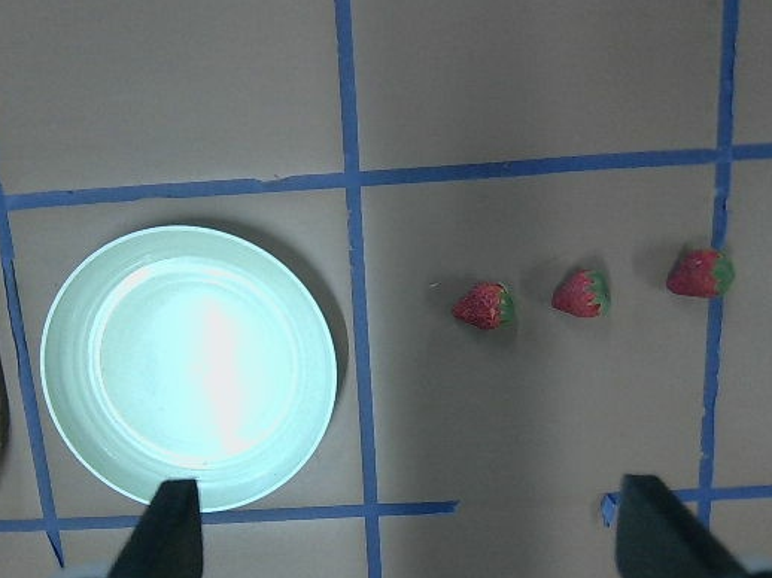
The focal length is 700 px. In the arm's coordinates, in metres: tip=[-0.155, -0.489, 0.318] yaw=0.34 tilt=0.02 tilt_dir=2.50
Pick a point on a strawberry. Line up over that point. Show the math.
Strawberry: at (486, 307)
Spot straight below the gripper: (390, 294)
Error right in the image ≈ 0.061 m
Error up in the image ≈ -0.005 m
Image right, in the arm's axes = (cos(yaw), sin(yaw)) = (cos(0.34), sin(0.34)) = (0.943, 0.333)
Image up, in the arm's axes = (-sin(yaw), cos(yaw)) = (-0.333, 0.943)
Move = error right × image right + error up × image up = 0.061 × (0.943, 0.333) + (-0.005) × (-0.333, 0.943) = (0.059, 0.016) m
Target = tip + move = (-0.155, -0.489) + (0.059, 0.016) = (-0.096, -0.473) m
Distance to move = √(0.059² + 0.016²) = 0.061 m
Lined up already (within 0.02 m)? 0.061 ≥ 0.02, so no
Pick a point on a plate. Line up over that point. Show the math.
Plate: at (188, 358)
Spot straight below the gripper: (390, 294)
Error right in the image ≈ -0.138 m
Error up in the image ≈ -0.041 m
Image right, in the arm's axes = (cos(yaw), sin(yaw)) = (cos(0.34), sin(0.34)) = (0.943, 0.333)
Image up, in the arm's axes = (-sin(yaw), cos(yaw)) = (-0.333, 0.943)
Move = error right × image right + error up × image up = -0.138 × (0.943, 0.333) + (-0.041) × (-0.333, 0.943) = (-0.116, -0.085) m
Target = tip + move = (-0.155, -0.489) + (-0.116, -0.085) = (-0.271, -0.574) m
Distance to move = √((-0.116)² + (-0.085)²) = 0.144 m
Lined up already (within 0.02 m)? 0.144 ≥ 0.02, so no
